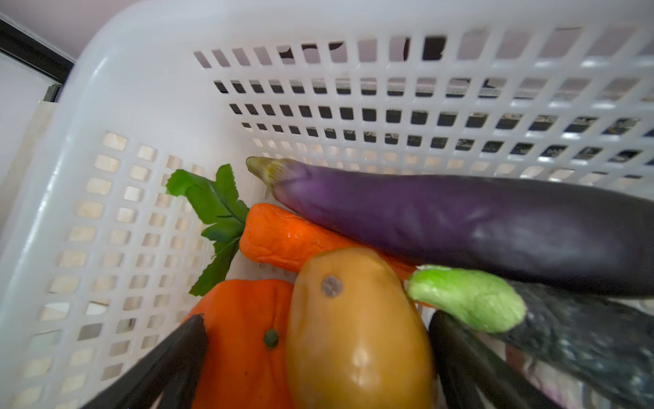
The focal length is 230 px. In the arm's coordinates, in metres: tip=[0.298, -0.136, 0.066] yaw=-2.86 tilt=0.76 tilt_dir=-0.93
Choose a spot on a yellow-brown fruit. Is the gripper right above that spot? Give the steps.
Yellow-brown fruit: at (358, 336)
Going straight down, the gripper lands at: (315, 325)
Offset right in the picture: about 0.020 m
Offset up in the picture: about 0.002 m
Picture right, in the arm's axes = (cos(yaw), sin(yaw)) = (cos(-2.86), sin(-2.86)) = (-0.961, -0.278)
Picture up, in the arm's axes = (-sin(yaw), cos(yaw)) = (0.278, -0.961)
Move = offset right * picture right + offset up * picture up = 0.020 * (-0.961, -0.278) + 0.002 * (0.278, -0.961) = (-0.019, -0.007) m
New position = tip + move = (0.298, -0.136) + (-0.019, -0.007) = (0.279, -0.143) m
Distance to move = sqrt((-0.019)^2 + (-0.007)^2) = 0.02025 m
Lined up (within 0.02 m)? 0.02025 >= 0.02, so no
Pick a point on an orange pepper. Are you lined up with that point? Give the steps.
Orange pepper: at (243, 336)
Going straight down, the gripper lands at: (315, 325)
Offset right in the picture: about -0.027 m
Offset up in the picture: about -0.003 m
Picture right, in the arm's axes = (cos(yaw), sin(yaw)) = (cos(-2.86), sin(-2.86)) = (-0.961, -0.278)
Picture up, in the arm's axes = (-sin(yaw), cos(yaw)) = (0.278, -0.961)
Move = offset right * picture right + offset up * picture up = -0.027 * (-0.961, -0.278) + (-0.003) * (0.278, -0.961) = (0.025, 0.010) m
New position = tip + move = (0.298, -0.136) + (0.025, 0.010) = (0.323, -0.126) m
Distance to move = sqrt(0.025^2 + 0.010^2) = 0.027 m
Lined up (within 0.02 m)? 0.027 >= 0.02, so no
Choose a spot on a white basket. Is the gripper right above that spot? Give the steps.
White basket: at (141, 106)
Going straight down, the gripper lands at: (315, 325)
Offset right in the picture: about -0.083 m
Offset up in the picture: about 0.095 m
Picture right, in the arm's axes = (cos(yaw), sin(yaw)) = (cos(-2.86), sin(-2.86)) = (-0.961, -0.278)
Picture up, in the arm's axes = (-sin(yaw), cos(yaw)) = (0.278, -0.961)
Move = offset right * picture right + offset up * picture up = -0.083 * (-0.961, -0.278) + 0.095 * (0.278, -0.961) = (0.106, -0.068) m
New position = tip + move = (0.298, -0.136) + (0.106, -0.068) = (0.404, -0.204) m
Distance to move = sqrt(0.106^2 + (-0.068)^2) = 0.126 m
Lined up (within 0.02 m)? 0.126 >= 0.02, so no
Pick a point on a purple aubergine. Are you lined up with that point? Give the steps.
Purple aubergine: at (460, 227)
Going straight down, the gripper lands at: (315, 325)
Offset right in the picture: about 0.059 m
Offset up in the picture: about 0.036 m
Picture right, in the arm's axes = (cos(yaw), sin(yaw)) = (cos(-2.86), sin(-2.86)) = (-0.961, -0.278)
Picture up, in the arm's axes = (-sin(yaw), cos(yaw)) = (0.278, -0.961)
Move = offset right * picture right + offset up * picture up = 0.059 * (-0.961, -0.278) + 0.036 * (0.278, -0.961) = (-0.047, -0.051) m
New position = tip + move = (0.298, -0.136) + (-0.047, -0.051) = (0.251, -0.187) m
Distance to move = sqrt((-0.047)^2 + (-0.051)^2) = 0.069 m
Lined up (within 0.02 m)? 0.069 >= 0.02, so no
